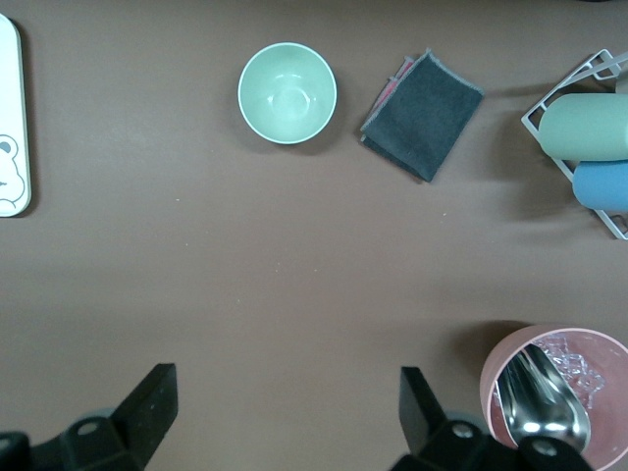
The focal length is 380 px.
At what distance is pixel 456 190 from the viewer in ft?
1.734

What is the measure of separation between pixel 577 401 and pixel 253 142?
1.785 ft

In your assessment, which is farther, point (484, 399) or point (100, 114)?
point (100, 114)

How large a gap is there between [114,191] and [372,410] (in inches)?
19.27

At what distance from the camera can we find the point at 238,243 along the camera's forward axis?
1.760ft

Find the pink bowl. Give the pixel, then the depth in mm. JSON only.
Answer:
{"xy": [590, 368], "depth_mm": 524}

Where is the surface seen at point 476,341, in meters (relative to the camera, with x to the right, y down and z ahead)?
(0.234, 0.154, 0.552)

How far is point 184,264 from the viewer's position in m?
0.540

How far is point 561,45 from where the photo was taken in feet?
1.664

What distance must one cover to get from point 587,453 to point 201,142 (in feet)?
2.152

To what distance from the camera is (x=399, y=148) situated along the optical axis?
50.5cm

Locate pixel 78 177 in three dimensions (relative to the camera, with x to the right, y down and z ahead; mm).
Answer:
(-333, -84, 526)

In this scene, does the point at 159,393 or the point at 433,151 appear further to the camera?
the point at 433,151

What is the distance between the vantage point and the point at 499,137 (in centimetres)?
52.1

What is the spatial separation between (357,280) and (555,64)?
1.310 ft

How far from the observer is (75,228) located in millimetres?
534

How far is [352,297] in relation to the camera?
0.545 m
